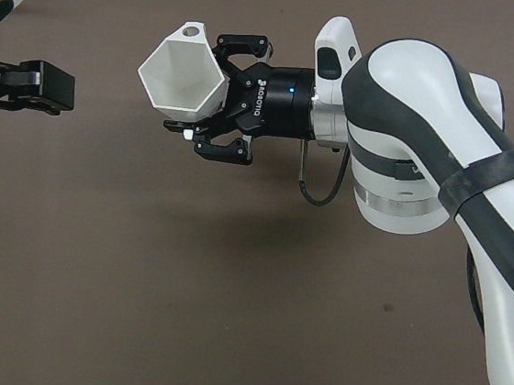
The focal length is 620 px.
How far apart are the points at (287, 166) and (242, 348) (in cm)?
25.2
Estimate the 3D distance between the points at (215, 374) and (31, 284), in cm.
27.4
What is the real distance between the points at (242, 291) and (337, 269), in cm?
13.1
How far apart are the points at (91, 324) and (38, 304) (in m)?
0.076
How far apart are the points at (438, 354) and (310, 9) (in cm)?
50.2
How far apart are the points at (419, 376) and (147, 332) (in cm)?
36.9
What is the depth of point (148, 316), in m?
0.837
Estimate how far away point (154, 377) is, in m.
0.827
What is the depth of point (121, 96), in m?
0.858
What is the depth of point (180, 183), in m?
0.848
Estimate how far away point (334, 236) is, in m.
0.844
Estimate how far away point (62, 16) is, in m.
0.873
